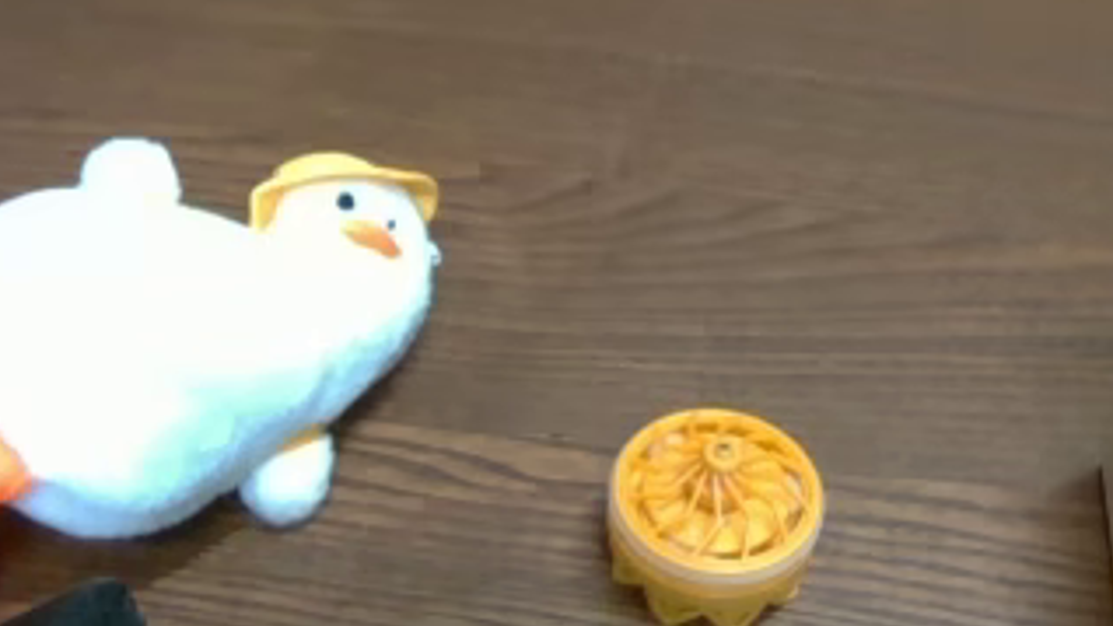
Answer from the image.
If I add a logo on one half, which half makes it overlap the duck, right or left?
left
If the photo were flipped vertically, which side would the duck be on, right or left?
left
